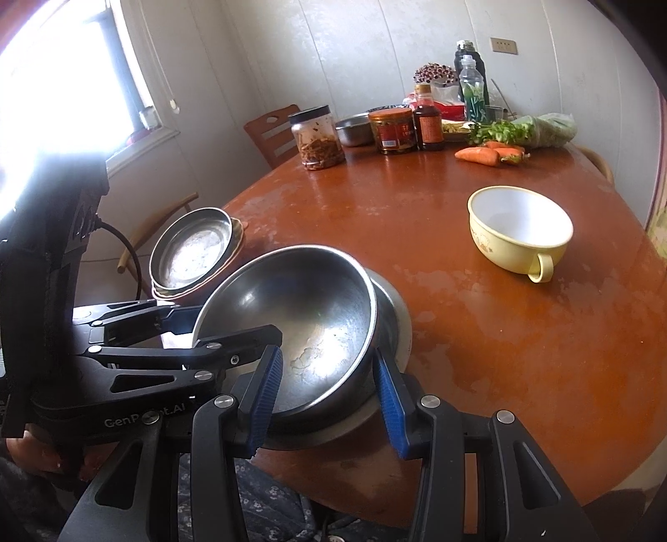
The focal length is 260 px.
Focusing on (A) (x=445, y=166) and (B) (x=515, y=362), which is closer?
(B) (x=515, y=362)

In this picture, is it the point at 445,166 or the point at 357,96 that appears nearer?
the point at 445,166

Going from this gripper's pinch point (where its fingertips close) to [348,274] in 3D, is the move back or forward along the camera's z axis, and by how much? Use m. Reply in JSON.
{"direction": "forward", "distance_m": 0.030}

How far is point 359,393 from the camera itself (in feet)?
0.388

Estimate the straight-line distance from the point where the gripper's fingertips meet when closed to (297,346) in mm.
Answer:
46

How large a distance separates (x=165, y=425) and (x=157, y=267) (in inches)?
12.91

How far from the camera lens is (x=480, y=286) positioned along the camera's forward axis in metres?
0.201

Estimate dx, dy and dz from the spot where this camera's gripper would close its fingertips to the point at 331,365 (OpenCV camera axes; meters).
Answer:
(0.001, 0.012, 0.022)

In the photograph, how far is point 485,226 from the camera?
0.606ft

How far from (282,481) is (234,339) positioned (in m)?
0.102

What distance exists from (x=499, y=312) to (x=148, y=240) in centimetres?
119.5

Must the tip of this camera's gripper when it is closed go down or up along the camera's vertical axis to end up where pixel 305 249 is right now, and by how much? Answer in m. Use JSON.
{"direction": "up", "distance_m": 0.060}

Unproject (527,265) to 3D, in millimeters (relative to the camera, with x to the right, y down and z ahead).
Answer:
(169, -17, 170)

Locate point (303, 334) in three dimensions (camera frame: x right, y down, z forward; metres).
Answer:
(-0.017, 0.034, 0.172)

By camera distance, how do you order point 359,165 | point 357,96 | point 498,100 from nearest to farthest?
1. point 359,165
2. point 498,100
3. point 357,96

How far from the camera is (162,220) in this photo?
910 mm

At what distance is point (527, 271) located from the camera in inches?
6.86

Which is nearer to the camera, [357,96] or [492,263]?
[492,263]

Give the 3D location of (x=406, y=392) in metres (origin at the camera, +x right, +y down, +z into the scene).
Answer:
(0.028, 0.038, 0.083)

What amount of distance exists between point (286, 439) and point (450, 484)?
91mm

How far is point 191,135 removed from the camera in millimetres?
981

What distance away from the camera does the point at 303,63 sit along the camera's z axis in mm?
1008

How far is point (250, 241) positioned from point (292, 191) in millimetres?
162

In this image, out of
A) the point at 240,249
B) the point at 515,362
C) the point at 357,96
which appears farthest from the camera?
the point at 357,96

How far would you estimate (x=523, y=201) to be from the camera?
213mm

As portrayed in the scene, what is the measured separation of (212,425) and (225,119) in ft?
4.995

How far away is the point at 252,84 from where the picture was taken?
1.181 meters
